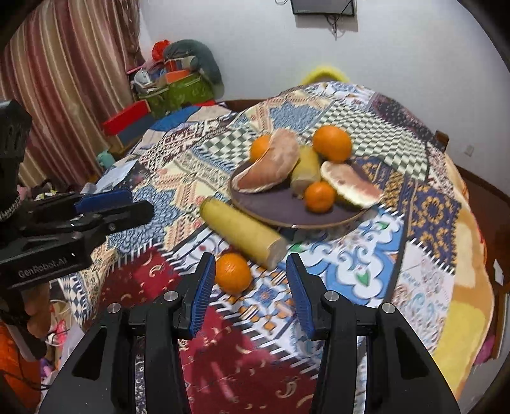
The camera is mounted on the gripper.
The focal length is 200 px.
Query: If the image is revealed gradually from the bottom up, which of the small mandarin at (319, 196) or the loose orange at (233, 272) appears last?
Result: The small mandarin.
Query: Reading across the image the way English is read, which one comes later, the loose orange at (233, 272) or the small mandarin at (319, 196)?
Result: The small mandarin.
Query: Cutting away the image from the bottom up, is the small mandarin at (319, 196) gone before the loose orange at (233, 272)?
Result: No.
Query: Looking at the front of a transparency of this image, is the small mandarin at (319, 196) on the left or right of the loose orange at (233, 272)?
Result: Right.
